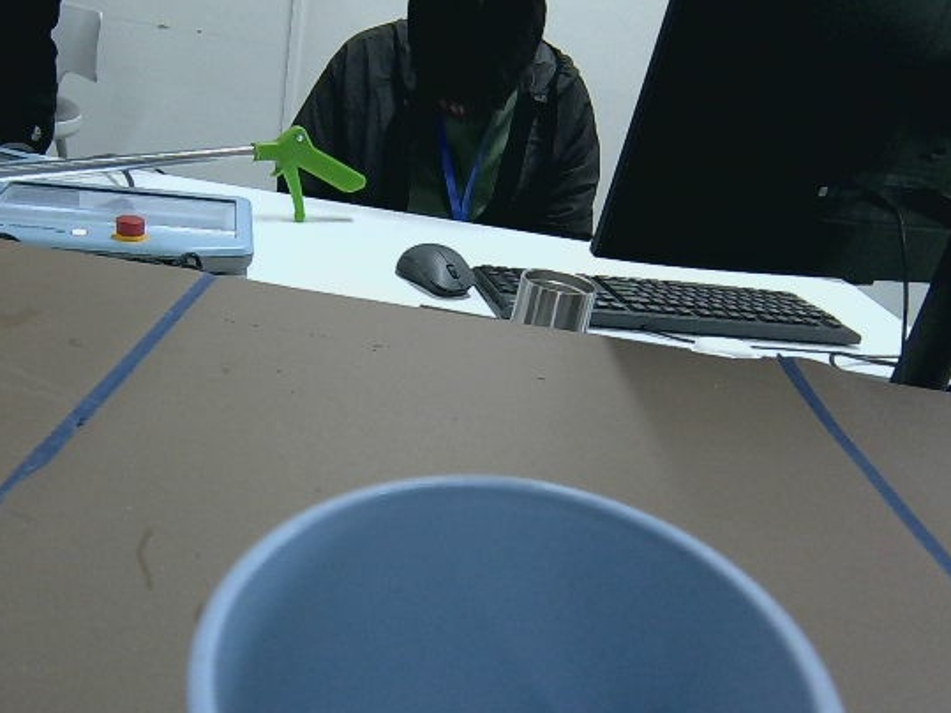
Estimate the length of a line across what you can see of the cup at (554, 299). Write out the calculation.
Actual span ~ 5.5 cm
Endpoints: (518, 294), (593, 306)
Span in pixels = sqrt((593 - 518)**2 + (306 - 294)**2) = 76 px
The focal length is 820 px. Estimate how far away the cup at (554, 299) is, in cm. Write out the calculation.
Distance from the camera = focal length * actual span / span in pixels = 820 * 5.5 / 76 = 59.3 cm
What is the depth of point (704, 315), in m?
0.919
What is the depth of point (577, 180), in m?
1.411
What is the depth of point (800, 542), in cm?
36.7
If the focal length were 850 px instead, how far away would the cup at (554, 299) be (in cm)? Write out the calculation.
Distance from the camera = focal length * actual span / span in pixels = 850 * 5.5 / 76 = 61.5 cm
